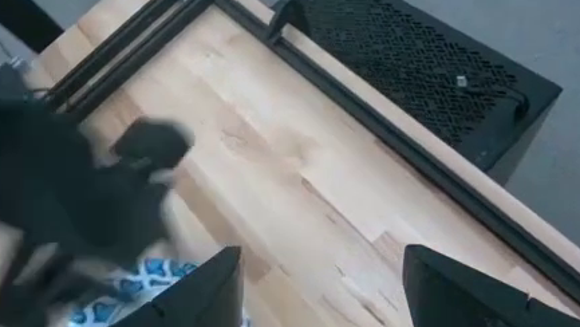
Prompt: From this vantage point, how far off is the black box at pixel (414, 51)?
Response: 0.868 m

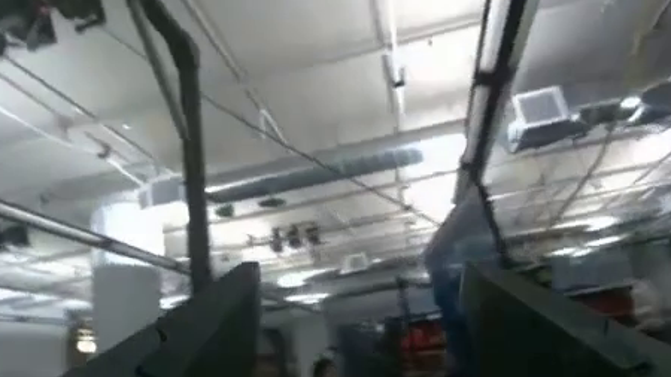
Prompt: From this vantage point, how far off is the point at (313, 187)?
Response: 3.295 m

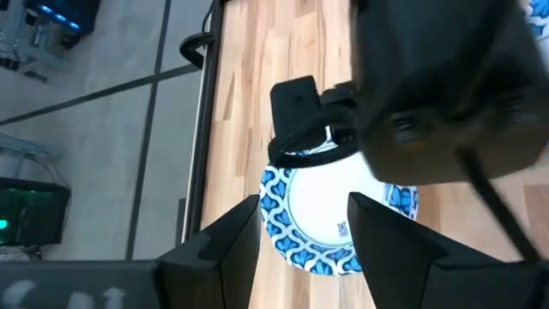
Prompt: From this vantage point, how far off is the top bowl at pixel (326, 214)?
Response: 0.375 m

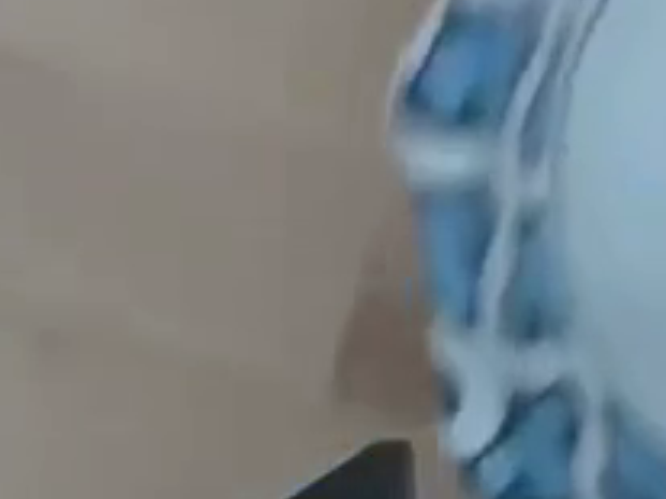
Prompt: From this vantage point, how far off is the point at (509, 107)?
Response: 0.166 m

